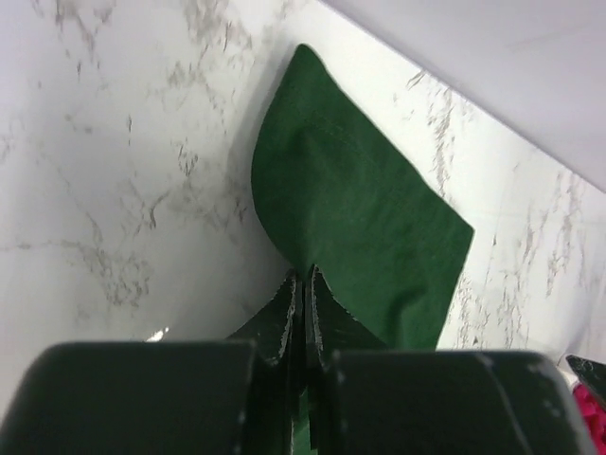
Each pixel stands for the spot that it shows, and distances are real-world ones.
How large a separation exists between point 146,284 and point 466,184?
0.22 meters

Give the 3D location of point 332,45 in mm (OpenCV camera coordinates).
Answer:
(11, -87, 174)

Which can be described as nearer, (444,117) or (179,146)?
(179,146)

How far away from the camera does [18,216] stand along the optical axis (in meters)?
0.11

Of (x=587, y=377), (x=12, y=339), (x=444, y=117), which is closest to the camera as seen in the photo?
(x=12, y=339)

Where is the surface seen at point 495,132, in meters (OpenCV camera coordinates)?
(0.142, -0.074, 0.280)

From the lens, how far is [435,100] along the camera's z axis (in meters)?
0.23

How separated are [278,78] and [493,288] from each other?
0.26m

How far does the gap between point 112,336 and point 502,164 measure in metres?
0.29

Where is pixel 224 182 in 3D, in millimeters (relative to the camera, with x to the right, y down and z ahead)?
(-34, -19, 152)

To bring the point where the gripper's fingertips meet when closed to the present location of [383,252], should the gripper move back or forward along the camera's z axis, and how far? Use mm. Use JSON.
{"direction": "forward", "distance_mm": 65}

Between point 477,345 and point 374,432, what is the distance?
328mm

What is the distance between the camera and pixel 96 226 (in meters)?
0.12

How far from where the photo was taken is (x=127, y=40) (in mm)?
123

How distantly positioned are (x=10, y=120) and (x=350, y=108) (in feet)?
0.45

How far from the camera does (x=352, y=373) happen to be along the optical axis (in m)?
0.03

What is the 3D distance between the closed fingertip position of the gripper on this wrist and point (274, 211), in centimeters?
3.3

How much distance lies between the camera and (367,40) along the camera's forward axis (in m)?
0.19

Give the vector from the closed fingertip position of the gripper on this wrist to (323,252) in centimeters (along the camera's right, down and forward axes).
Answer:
(0.9, -0.7, 3.5)

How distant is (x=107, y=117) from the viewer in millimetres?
122

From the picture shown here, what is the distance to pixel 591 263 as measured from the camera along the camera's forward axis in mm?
484

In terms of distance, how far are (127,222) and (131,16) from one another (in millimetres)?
69

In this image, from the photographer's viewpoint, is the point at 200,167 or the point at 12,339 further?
the point at 200,167

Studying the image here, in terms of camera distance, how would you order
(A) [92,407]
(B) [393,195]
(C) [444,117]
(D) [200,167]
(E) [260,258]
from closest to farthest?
(A) [92,407]
(D) [200,167]
(E) [260,258]
(B) [393,195]
(C) [444,117]

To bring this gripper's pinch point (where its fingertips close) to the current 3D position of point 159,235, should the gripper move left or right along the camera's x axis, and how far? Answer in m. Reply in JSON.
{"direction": "left", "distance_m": 0.054}

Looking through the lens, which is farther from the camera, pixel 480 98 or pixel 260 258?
pixel 480 98

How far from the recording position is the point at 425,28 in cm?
18.2
